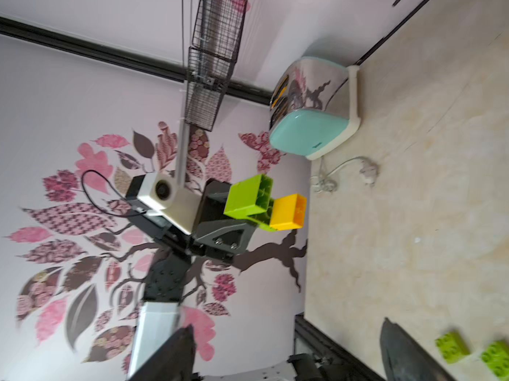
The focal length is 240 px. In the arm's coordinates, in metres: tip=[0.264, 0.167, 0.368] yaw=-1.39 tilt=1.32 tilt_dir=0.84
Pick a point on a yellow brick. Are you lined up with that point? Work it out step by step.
Yellow brick: pixel (288, 213)
Where the gripper would land if lowered straight down: right of the picture
Offset right in the picture ≈ -0.122 m
Offset up in the picture ≈ 0.100 m
Picture right, in the arm's axes = (cos(yaw), sin(yaw)) = (cos(-1.39), sin(-1.39)) = (0.180, -0.984)
Picture up, in the arm's axes = (-sin(yaw), cos(yaw)) = (0.984, 0.180)
Move = offset right * picture right + offset up * picture up = -0.122 * (0.180, -0.984) + 0.100 * (0.984, 0.180) = (0.076, 0.138) m
Target = tip + move = (0.264, 0.167) + (0.076, 0.138) = (0.340, 0.305) m
Length of the move = sqrt(0.076^2 + 0.138^2) = 0.158 m
Lined up (within 0.02 m)? 0.158 >= 0.02, so no
